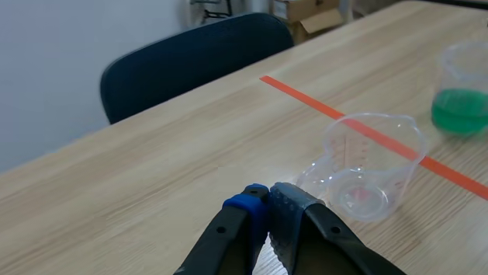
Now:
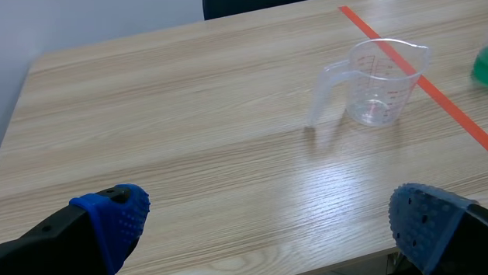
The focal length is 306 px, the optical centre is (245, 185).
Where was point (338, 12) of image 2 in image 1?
[261, 83]
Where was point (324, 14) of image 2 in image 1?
[248, 89]
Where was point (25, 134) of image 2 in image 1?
out of view
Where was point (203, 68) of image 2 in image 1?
[126, 193]
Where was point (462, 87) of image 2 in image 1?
[435, 140]
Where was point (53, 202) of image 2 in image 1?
out of view
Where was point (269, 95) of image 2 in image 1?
hidden
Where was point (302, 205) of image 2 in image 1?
out of view
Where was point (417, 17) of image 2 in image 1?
[343, 73]
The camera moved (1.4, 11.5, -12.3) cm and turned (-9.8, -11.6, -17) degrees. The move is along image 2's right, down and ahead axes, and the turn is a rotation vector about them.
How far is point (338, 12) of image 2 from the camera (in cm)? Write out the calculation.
Match in image 1: (261, 83)
Lens distortion: small
With the camera's turn undone = (261, 83) rotated by (9.8, 11.6, 17) degrees = (369, 36)
Shift in x = 369 - 338 = 31 px
Pixels from centre = 369 - 245 = 124 px
Depth = (focal length × move right - pixels from centre × move ahead) / shift = (306 × 1.4 - 124 × (-12.3)) / 31 = (428.4 - (-1525.2)) / 31 = 1953.6 / 31 = 63.0 cm
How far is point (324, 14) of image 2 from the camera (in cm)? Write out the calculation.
Match in image 1: (248, 89)
Lens distortion: small
With the camera's turn undone = (248, 89) rotated by (9.8, 11.6, 17) degrees = (352, 39)
Shift in x = 352 - 324 = 28 px
Pixels from centre = 352 - 245 = 107 px
Depth = (focal length × move right - pixels from centre × move ahead) / shift = (306 × 1.4 - 107 × (-12.3)) / 28 = (428.4 - (-1316.1)) / 28 = 1744.5 / 28 = 62.3 cm
